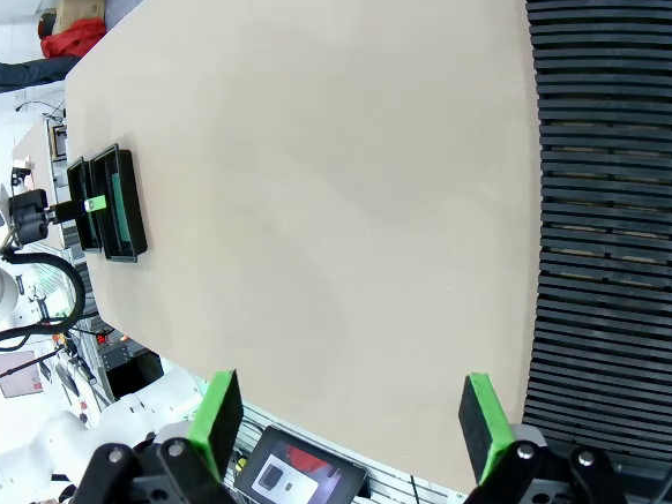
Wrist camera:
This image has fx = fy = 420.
Prompt: What depth does the camera see the spot at pixel (x=552, y=329) at? Round it. Reply in plain English.
Response: Around 0.24 meters.

Prompt: How far away from the viewer does the spot at pixel (x=344, y=442) sit? Round it. Reply in plain English.
Response: I'd estimate 0.44 meters.

Prompt: which is deeper the spot at pixel (x=462, y=271) or the spot at pixel (x=27, y=103)
Reply in plain English.
Response: The spot at pixel (x=27, y=103) is farther.

Prompt: Which has more distance from the camera: the spot at pixel (x=96, y=393) or the spot at pixel (x=270, y=330)? Reply in plain English.
Response: The spot at pixel (x=96, y=393) is the more distant one.

Prompt: Along the viewing direction, how far away is the spot at pixel (x=315, y=193)? Round it. Reply in plain English.
Response: Its depth is about 0.37 meters.

